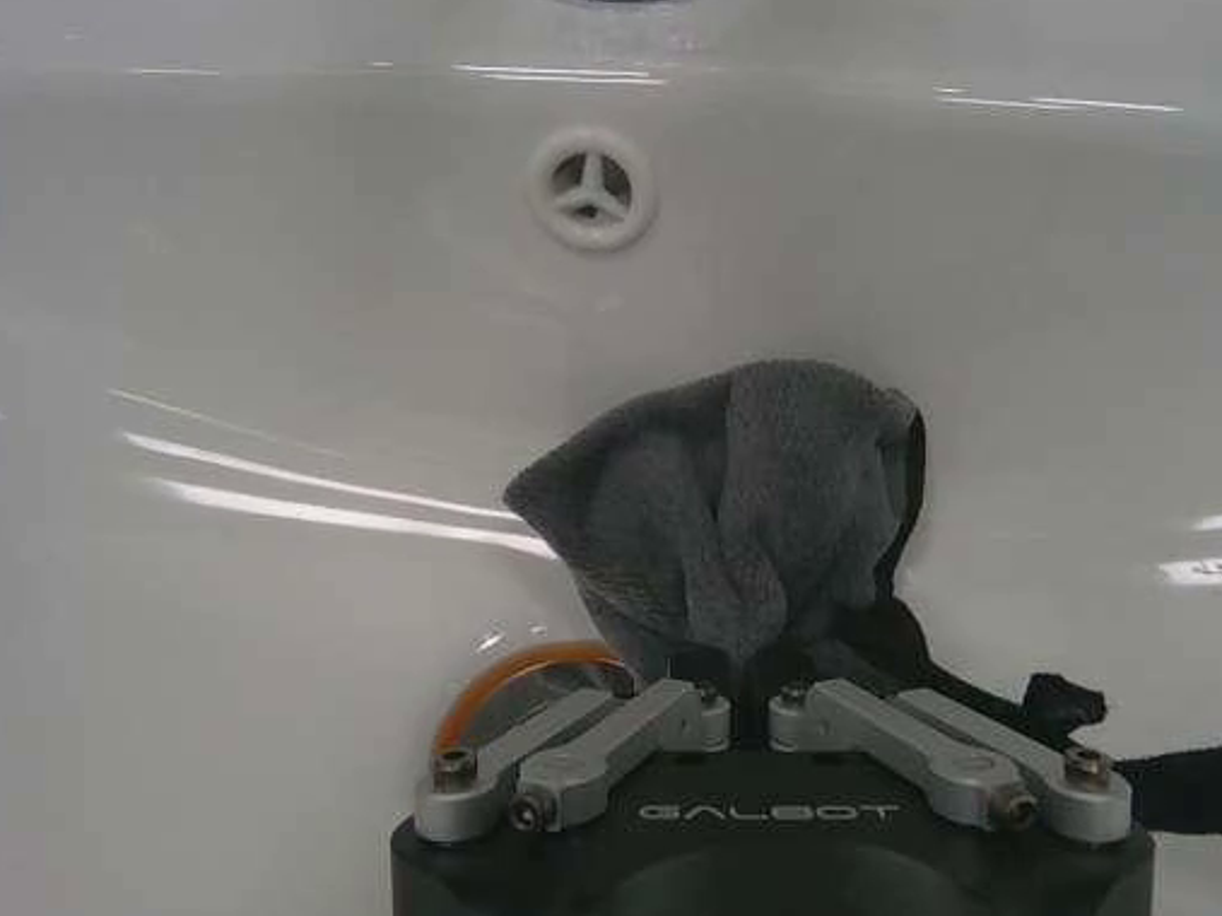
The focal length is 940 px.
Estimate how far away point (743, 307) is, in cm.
21.1
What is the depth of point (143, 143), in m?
0.208
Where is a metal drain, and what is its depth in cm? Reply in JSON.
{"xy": [591, 181], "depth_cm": 19.8}
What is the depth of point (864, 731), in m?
0.138
